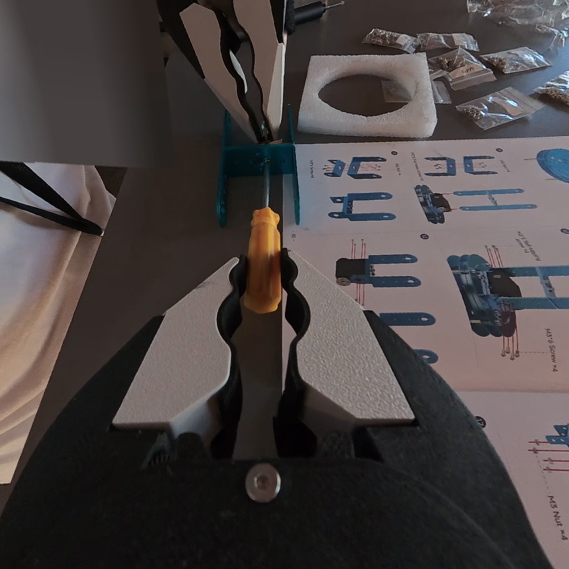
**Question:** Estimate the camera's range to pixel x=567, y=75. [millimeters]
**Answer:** around 303 mm

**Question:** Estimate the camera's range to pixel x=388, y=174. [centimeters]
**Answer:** around 23.6 cm

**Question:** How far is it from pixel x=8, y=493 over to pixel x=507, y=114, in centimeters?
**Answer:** around 162.3 cm

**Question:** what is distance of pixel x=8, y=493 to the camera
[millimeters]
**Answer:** around 966 mm

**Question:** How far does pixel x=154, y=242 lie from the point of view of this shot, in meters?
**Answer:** around 0.203 m

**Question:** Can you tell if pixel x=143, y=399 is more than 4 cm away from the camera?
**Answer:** yes

